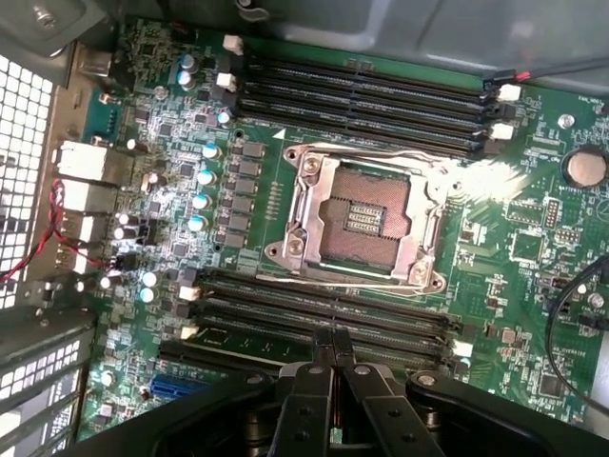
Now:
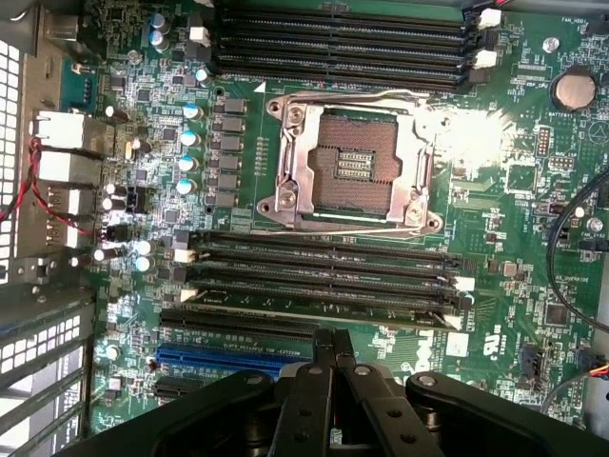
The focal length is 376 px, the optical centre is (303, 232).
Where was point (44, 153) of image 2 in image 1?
[64, 182]
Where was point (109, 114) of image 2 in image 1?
[130, 147]
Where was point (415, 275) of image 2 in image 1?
[413, 333]
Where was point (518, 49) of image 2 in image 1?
[534, 121]
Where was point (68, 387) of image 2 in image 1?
[59, 411]
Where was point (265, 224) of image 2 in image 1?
[271, 267]
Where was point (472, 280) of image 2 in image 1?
[470, 346]
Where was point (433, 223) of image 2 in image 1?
[436, 283]
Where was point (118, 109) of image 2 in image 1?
[139, 142]
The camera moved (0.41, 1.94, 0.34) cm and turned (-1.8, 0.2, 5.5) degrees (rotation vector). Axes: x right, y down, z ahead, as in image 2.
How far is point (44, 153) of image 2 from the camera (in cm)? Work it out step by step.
Same point in image 1: (64, 182)
Lens distortion: small
Corrected for the turn = (64, 182) rotated by (1.8, -0.2, -5.5) degrees = (57, 193)
Disparity in y = 193 − 153 = 40 px
Pixels from centre = 193 − 232 = -39 px
Depth = (focal length × move down − pixels from centre × move ahead) / disparity = (376 × 1.94 − (-39) × 0.34) / 40 = (729.44 − (-13.26)) / 40 = 742.7 / 40 = 18.6 cm
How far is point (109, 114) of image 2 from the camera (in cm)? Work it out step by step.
Same point in image 1: (130, 147)
Lens distortion: small
Corrected for the turn = (130, 147) rotated by (1.8, -0.2, -5.5) degrees = (119, 152)
Disparity in y = 152 − 114 = 38 px
Pixels from centre = 152 − 232 = -80 px
Depth = (focal length × move down − pixels from centre × move ahead) / disparity = (376 × 1.94 − (-80) × 0.34) / 38 = (729.44 − (-27.2)) / 38 = 756.64 / 38 = 19.9 cm
